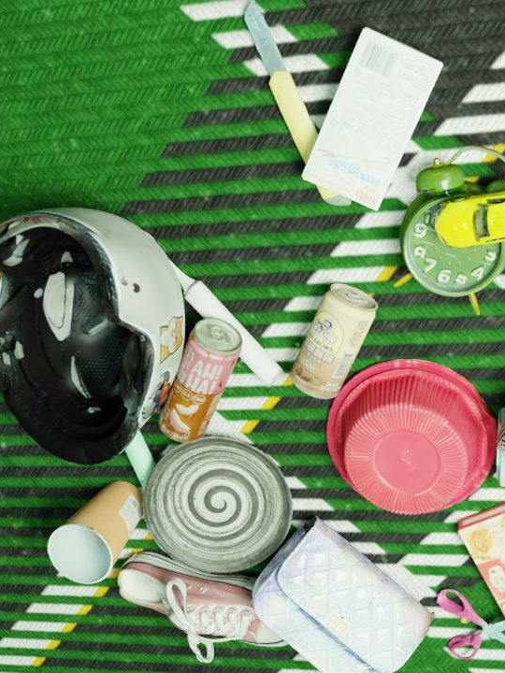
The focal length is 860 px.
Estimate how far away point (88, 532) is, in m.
0.980
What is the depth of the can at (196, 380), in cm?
95.1
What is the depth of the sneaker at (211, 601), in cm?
105.4
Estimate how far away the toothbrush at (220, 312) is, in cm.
95.2
